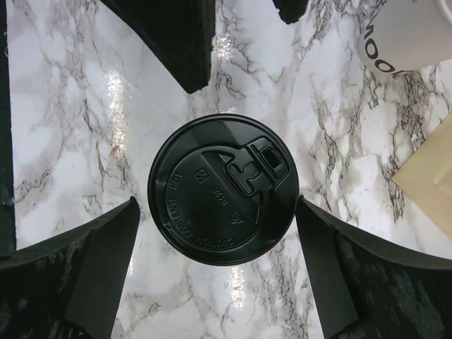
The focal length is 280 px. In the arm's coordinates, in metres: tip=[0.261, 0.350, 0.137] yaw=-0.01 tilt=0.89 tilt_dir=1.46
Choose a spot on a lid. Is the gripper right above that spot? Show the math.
Lid: pixel (223, 183)
Going straight down, the gripper lands at: (216, 207)
Error right in the picture ≈ 0.004 m
Error up in the picture ≈ 0.013 m
Picture right, in the arm's axes = (cos(yaw), sin(yaw)) = (cos(-0.01), sin(-0.01)) = (1.000, -0.010)
Picture up, in the arm's axes = (-sin(yaw), cos(yaw)) = (0.010, 1.000)
Move = error right × picture right + error up × picture up = 0.004 × (1.000, -0.010) + 0.013 × (0.010, 1.000) = (0.004, 0.013) m
Target = tip + move = (0.261, 0.350) + (0.004, 0.013) = (0.265, 0.363) m
Distance to move = √(0.004² + 0.013²) = 0.014 m
Lined up (within 0.02 m)? 0.014 < 0.02, so yes
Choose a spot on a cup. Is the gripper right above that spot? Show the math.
Cup: pixel (407, 38)
Going straight down, the gripper lands at: (216, 207)
Error right in the picture ≈ 0.157 m
Error up in the picture ≈ 0.125 m
Picture right, in the arm's axes = (cos(yaw), sin(yaw)) = (cos(-0.01), sin(-0.01)) = (1.000, -0.010)
Picture up, in the arm's axes = (-sin(yaw), cos(yaw)) = (0.010, 1.000)
Move = error right × picture right + error up × picture up = 0.157 × (1.000, -0.010) + 0.125 × (0.010, 1.000) = (0.158, 0.123) m
Target = tip + move = (0.261, 0.350) + (0.158, 0.123) = (0.419, 0.473) m
Distance to move = √(0.158² + 0.123²) = 0.200 m
Lined up (within 0.02 m)? 0.200 ≥ 0.02, so no
